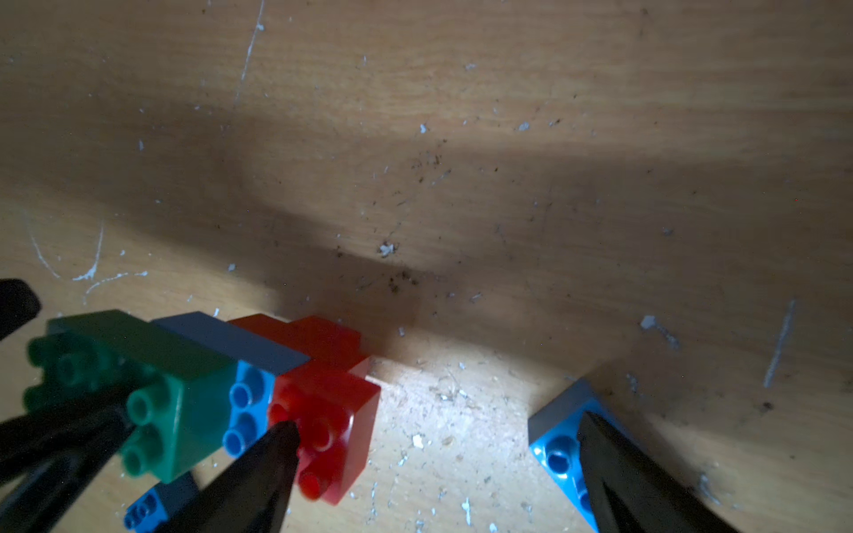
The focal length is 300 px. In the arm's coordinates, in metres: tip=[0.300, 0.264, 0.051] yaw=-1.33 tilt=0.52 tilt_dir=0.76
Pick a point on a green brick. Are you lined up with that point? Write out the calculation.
Green brick: at (182, 417)
Going straight down, the gripper lands at: (458, 380)
Error right in the image ≈ -0.065 m
Error up in the image ≈ 0.010 m (as if seen from straight overhead; perspective puts the point's pixel below the landing spot)
Image right, in the arm's axes = (cos(yaw), sin(yaw)) = (cos(-1.33), sin(-1.33)) = (0.238, -0.971)
Image up, in the arm's axes = (-sin(yaw), cos(yaw)) = (0.971, 0.238)
Move = error right * image right + error up * image up = -0.065 * (0.238, -0.971) + 0.010 * (0.971, 0.238) = (-0.006, 0.065) m
Goal = tip + move = (0.300, 0.264) + (-0.006, 0.065) = (0.294, 0.329) m
Distance to move = sqrt((-0.006)^2 + 0.065^2) = 0.065 m
Lined up (within 0.02 m)? 0.065 >= 0.02, so no
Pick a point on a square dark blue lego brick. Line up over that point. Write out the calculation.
Square dark blue lego brick: at (552, 426)
Going straight down, the gripper lands at: (458, 380)
Error right in the image ≈ 0.039 m
Error up in the image ≈ -0.004 m
Image right, in the arm's axes = (cos(yaw), sin(yaw)) = (cos(-1.33), sin(-1.33)) = (0.238, -0.971)
Image up, in the arm's axes = (-sin(yaw), cos(yaw)) = (0.971, 0.238)
Move = error right * image right + error up * image up = 0.039 * (0.238, -0.971) + (-0.004) * (0.971, 0.238) = (0.005, -0.039) m
Goal = tip + move = (0.300, 0.264) + (0.005, -0.039) = (0.305, 0.225) m
Distance to move = sqrt(0.005^2 + (-0.039)^2) = 0.039 m
Already lined up (within 0.02 m)? 0.039 >= 0.02, so no
